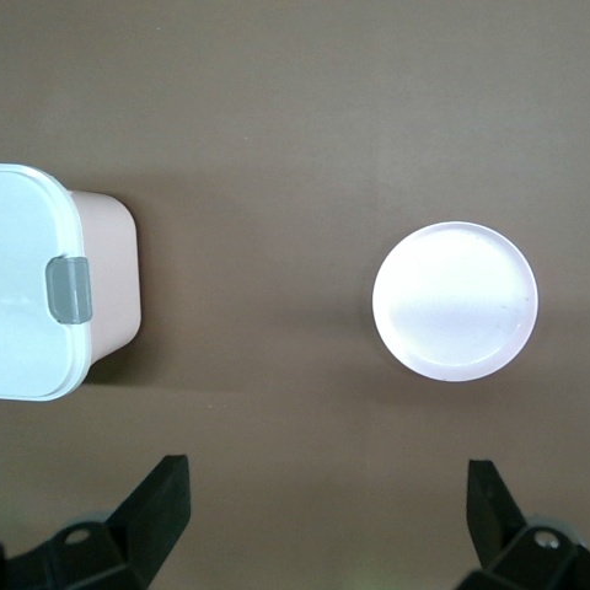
1. the depth at the lid at (30, 300)?
46.7 centimeters
2. How do I reposition the tool tip sideways and up or down so it's aimed at the lid at (30, 300)?
31.8 centimeters to the left, then 2.1 centimeters up
